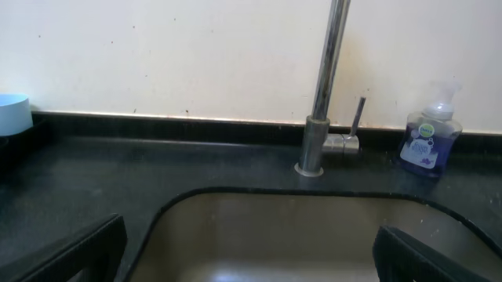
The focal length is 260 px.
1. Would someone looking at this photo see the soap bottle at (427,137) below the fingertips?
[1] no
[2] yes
[1] no
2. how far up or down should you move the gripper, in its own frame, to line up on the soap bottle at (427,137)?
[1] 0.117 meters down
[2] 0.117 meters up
[1] 0.117 meters down
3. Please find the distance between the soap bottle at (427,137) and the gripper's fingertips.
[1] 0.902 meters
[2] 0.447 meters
[2] 0.447 meters
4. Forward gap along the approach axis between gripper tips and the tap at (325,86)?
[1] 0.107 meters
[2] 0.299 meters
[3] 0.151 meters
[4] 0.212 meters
[2] 0.299 meters
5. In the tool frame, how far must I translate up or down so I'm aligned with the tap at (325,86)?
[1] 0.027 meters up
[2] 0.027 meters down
[2] 0.027 meters down
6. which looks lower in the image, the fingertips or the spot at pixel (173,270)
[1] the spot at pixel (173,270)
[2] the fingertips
[1] the spot at pixel (173,270)
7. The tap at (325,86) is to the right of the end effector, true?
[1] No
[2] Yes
[2] Yes
